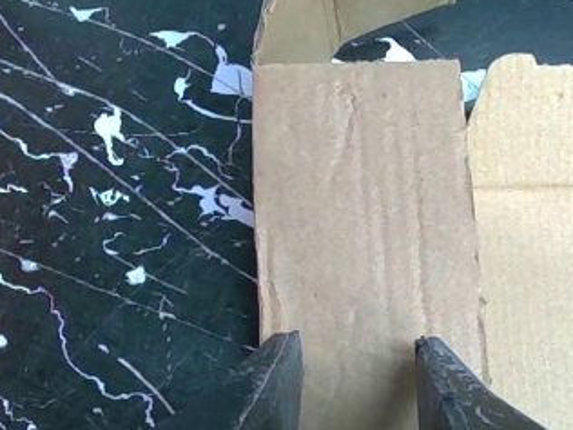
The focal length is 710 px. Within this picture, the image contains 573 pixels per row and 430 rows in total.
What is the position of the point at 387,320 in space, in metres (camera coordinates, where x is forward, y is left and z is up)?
(0.152, -0.022, -0.023)

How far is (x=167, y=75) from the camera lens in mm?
270

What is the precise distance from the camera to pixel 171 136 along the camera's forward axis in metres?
0.263

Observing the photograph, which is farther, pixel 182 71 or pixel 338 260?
pixel 182 71

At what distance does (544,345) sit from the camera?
0.235 m

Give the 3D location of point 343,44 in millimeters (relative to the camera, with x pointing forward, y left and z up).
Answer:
(270, -22, 64)

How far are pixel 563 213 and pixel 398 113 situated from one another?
4.57 inches

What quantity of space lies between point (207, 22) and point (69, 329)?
12.3cm

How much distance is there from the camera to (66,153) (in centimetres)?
26.2

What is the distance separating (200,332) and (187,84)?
0.092 meters

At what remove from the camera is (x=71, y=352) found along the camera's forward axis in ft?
0.790

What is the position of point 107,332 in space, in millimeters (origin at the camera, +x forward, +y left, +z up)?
(243, 59, -40)

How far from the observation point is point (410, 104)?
16.5cm

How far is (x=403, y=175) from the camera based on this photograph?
16.1 cm

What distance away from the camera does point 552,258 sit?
24.5cm

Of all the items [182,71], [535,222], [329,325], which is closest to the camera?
[329,325]

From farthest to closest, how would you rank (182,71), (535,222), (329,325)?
1. (182,71)
2. (535,222)
3. (329,325)

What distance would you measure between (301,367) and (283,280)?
0.067 ft

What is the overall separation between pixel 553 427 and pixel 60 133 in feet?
0.658

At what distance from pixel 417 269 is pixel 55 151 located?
15.7 cm

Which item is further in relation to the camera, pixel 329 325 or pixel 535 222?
pixel 535 222

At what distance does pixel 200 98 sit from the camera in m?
0.267

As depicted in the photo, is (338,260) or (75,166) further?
(75,166)
